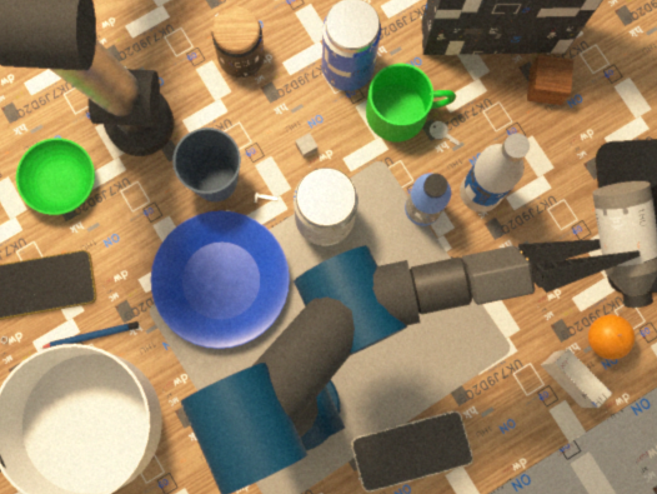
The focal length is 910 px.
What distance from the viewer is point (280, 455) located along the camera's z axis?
831 millimetres

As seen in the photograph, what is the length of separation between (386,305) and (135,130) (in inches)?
19.47

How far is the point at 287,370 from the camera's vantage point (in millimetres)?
882

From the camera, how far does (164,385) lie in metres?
1.25

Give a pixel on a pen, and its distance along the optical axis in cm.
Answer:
(93, 334), 125.1 cm

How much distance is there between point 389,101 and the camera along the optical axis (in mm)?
1324

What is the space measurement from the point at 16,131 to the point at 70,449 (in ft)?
1.51

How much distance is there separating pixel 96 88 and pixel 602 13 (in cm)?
76.9

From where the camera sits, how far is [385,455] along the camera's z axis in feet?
4.04

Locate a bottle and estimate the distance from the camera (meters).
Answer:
(427, 199), 1.185 meters

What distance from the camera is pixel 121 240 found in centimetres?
128.5

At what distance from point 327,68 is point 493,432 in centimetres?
55.2

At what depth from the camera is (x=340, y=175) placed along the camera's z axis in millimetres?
1176

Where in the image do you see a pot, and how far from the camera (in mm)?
[65, 429], 1234 mm

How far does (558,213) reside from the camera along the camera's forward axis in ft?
4.28

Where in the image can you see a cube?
(550,80)

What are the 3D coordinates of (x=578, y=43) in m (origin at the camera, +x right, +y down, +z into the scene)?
(0.367, -0.298, 1.350)

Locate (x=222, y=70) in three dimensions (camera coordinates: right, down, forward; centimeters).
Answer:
(-15.4, -25.7, 133.2)
